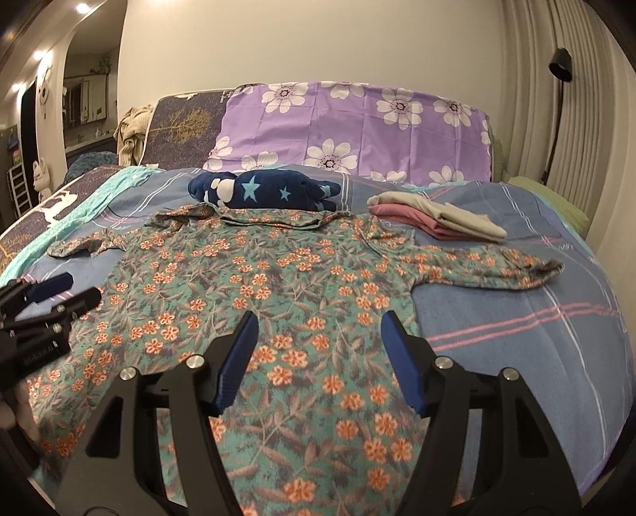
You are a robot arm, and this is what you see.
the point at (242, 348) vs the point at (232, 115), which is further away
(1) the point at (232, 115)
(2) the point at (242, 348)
(1)
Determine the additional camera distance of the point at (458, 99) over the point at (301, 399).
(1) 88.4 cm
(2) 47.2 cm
(1)
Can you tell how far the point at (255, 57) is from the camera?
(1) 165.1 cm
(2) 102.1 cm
(2)
